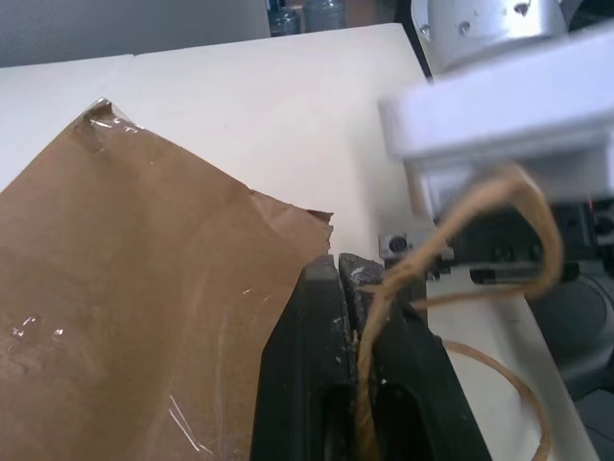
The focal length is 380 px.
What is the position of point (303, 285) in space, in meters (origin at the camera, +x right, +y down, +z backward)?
(-0.001, 0.011, -0.077)

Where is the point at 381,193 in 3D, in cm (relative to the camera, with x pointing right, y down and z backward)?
(5.1, -2.7, -26.7)

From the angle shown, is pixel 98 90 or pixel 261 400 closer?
pixel 261 400

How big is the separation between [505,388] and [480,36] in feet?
0.48

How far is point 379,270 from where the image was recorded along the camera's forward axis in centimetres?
7.9

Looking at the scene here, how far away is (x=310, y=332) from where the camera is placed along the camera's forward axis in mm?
63

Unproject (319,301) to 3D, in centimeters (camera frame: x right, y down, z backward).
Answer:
(0.2, 1.3, -7.1)

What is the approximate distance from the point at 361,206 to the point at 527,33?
0.478ft

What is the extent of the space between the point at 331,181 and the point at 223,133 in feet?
0.44

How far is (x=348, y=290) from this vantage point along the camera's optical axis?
0.243ft

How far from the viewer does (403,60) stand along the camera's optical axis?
0.43 meters

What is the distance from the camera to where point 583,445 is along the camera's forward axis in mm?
150

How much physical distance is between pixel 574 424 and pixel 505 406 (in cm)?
2.6

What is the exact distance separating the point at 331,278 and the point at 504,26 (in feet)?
0.36

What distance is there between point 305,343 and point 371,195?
0.21m

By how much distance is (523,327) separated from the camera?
0.19 meters

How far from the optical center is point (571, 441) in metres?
0.15

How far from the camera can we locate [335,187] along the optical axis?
277 mm

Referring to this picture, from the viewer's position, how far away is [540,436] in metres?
0.15
